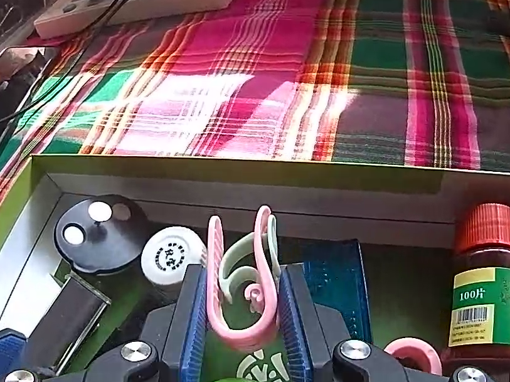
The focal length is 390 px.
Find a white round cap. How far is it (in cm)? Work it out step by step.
Position in the image: (172, 256)
Endpoints: (150, 282), (191, 230)
Apparent size = sqrt((191 - 150)^2 + (282 - 230)^2) = 66 px
Physical size: about 2.7 cm
Distance = focal length * physical size / apparent size = 390 * 2.7 / 66 = 16.0 cm
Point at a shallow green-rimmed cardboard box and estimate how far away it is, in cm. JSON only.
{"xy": [368, 180], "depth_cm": 14.1}
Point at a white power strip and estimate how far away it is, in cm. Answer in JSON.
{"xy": [142, 2], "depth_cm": 34.2}
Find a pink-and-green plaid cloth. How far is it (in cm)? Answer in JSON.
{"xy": [274, 61], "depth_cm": 25.4}
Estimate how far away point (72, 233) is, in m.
0.164
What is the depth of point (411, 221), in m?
0.146
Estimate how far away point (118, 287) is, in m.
0.169
